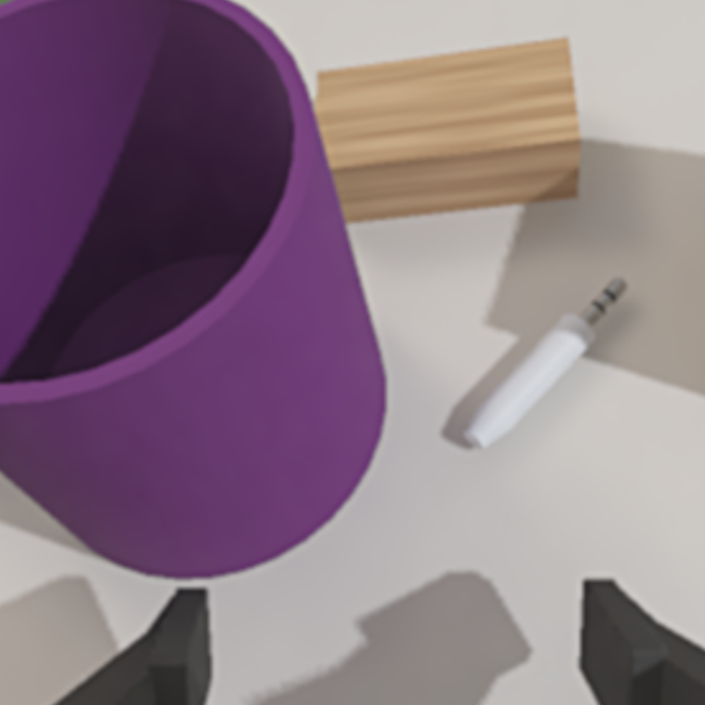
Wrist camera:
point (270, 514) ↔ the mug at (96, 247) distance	8 cm
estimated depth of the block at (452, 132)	23 cm
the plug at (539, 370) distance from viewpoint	21 cm
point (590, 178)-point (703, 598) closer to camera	Point (703, 598)
